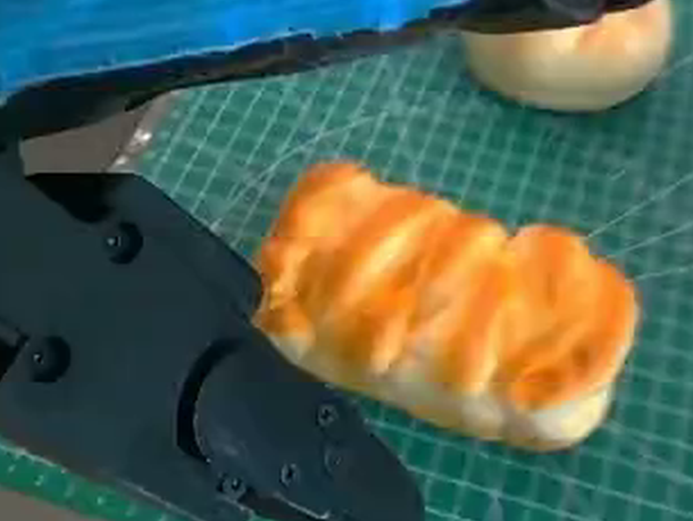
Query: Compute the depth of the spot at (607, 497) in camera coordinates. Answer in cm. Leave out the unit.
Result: 24.8
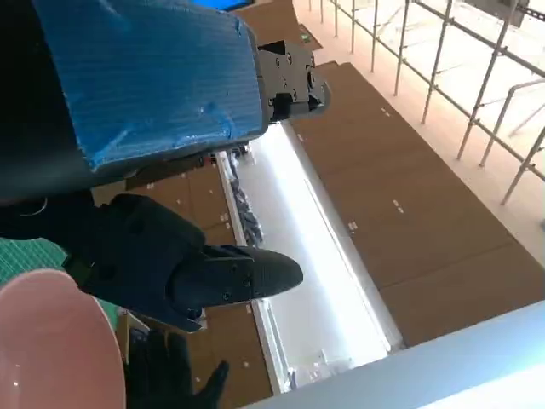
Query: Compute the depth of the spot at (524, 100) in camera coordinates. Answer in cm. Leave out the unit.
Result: 247.0
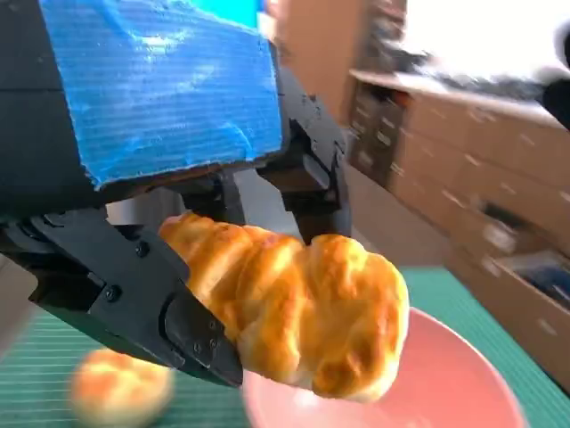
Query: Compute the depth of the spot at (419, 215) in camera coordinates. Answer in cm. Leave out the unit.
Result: 241.4
